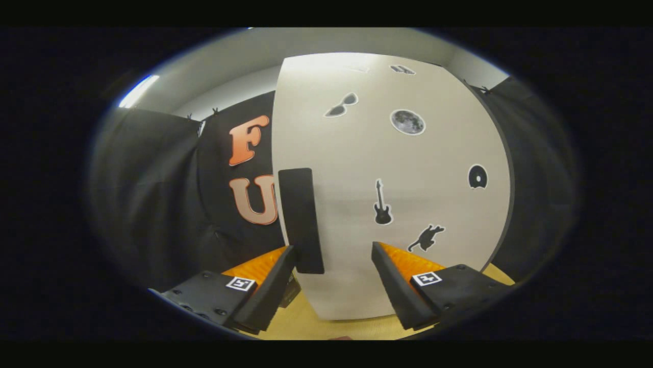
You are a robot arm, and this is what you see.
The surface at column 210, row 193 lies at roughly 81 centimetres from the camera.
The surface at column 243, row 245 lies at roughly 82 centimetres from the camera.
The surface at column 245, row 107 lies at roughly 75 centimetres from the camera.
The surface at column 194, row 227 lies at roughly 74 centimetres from the camera.
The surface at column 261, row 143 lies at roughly 73 centimetres from the camera.
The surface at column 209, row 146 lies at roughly 80 centimetres from the camera.
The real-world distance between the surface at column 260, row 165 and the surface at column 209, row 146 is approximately 45 centimetres.
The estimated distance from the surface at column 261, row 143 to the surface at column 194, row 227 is 71 centimetres.
